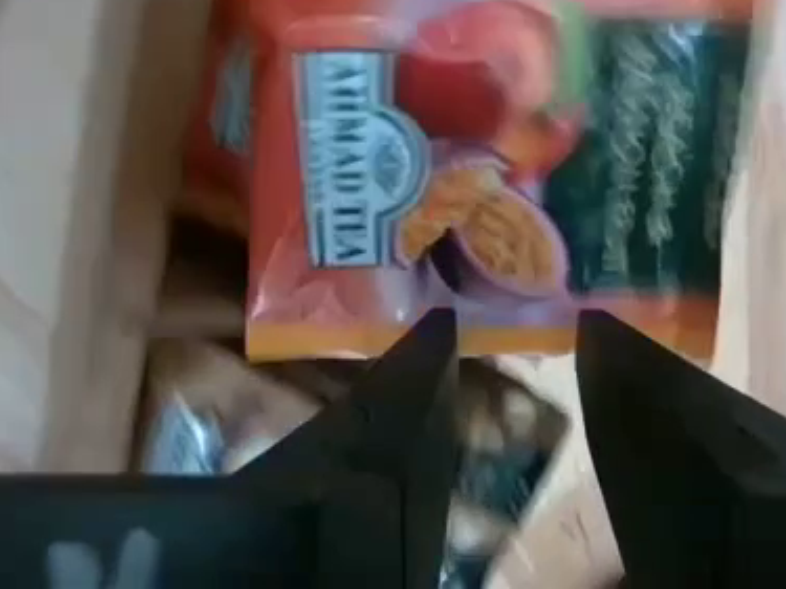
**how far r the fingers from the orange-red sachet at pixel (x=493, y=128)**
About 3.3 cm.

